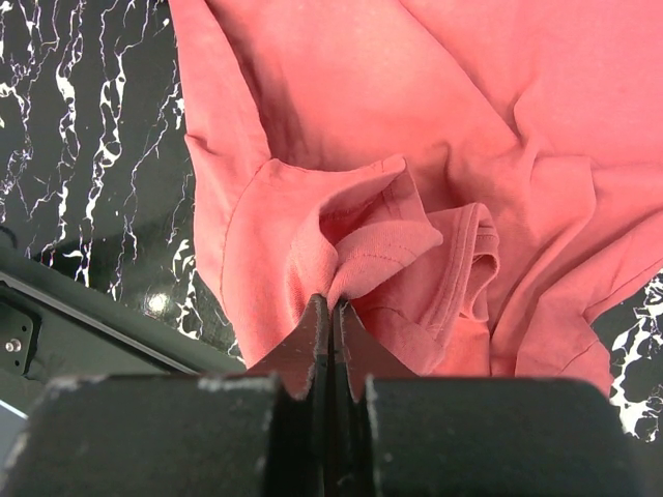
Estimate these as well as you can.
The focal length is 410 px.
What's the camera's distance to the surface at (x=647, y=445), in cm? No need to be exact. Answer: 29 centimetres
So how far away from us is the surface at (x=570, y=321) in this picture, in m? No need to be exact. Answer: 0.26 metres
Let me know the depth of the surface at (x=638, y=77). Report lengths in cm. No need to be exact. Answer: 26 centimetres
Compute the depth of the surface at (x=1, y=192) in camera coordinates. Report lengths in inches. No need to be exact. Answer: 16 inches
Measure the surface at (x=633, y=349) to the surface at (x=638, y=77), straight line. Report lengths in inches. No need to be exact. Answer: 7 inches
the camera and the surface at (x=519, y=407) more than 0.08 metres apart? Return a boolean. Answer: False
